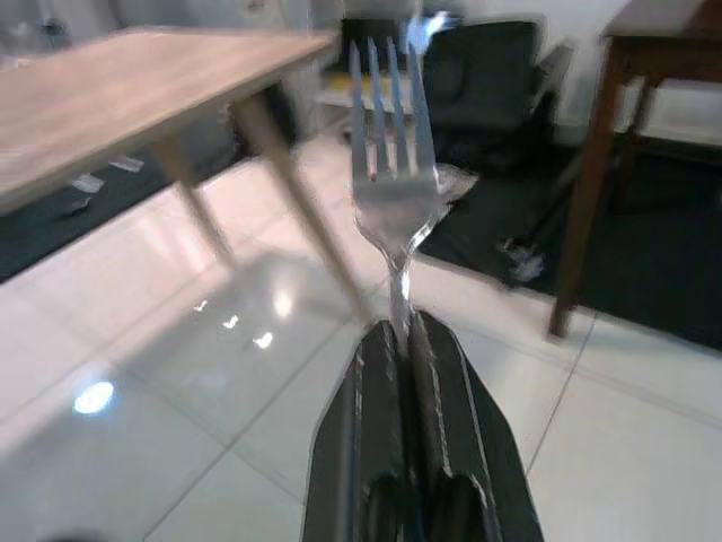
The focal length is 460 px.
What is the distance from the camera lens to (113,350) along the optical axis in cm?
113.1

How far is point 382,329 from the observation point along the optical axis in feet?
0.323

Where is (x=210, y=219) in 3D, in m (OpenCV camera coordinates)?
(-0.412, -0.131, 1.222)

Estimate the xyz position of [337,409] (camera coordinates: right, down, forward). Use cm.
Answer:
(-0.5, 2.4, 8.0)

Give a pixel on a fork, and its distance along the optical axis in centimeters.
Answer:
(390, 181), 12.1 centimeters

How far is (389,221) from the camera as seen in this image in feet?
0.389

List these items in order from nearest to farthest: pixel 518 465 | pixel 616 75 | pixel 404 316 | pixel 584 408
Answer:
pixel 518 465 → pixel 404 316 → pixel 616 75 → pixel 584 408

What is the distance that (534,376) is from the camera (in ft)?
3.055

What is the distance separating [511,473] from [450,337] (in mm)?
29

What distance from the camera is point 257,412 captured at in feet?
3.102

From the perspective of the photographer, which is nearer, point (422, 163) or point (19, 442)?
point (422, 163)

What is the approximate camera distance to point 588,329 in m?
1.013

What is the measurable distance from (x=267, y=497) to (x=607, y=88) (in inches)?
34.15

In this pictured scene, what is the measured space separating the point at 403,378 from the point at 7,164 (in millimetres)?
564

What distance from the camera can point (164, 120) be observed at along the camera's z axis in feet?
1.755

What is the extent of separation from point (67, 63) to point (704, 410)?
1.349m

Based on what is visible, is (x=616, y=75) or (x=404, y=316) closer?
(x=404, y=316)

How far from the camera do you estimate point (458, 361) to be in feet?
0.266
